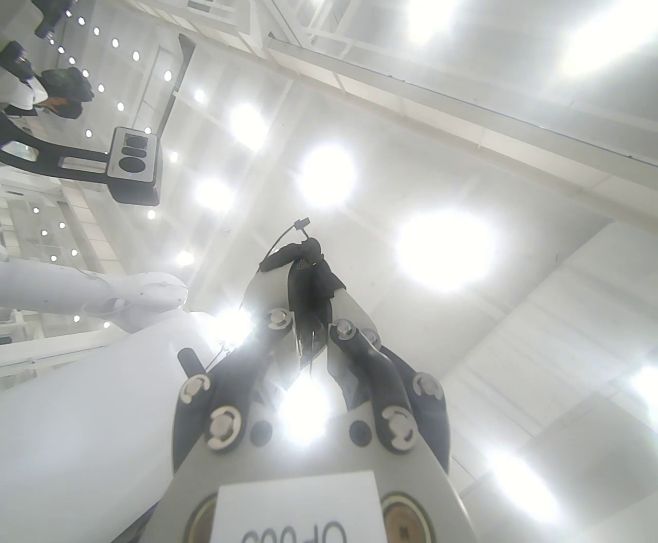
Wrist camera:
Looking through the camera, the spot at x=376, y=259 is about 4.16 meters away.
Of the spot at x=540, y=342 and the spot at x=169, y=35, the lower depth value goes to the spot at x=540, y=342.
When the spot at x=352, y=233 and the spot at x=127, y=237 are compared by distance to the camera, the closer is the spot at x=352, y=233.
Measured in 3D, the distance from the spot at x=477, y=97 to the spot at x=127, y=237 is 7.37 meters.
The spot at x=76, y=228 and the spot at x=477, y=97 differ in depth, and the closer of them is the spot at x=477, y=97.
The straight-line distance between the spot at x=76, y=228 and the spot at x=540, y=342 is 9.57 meters.
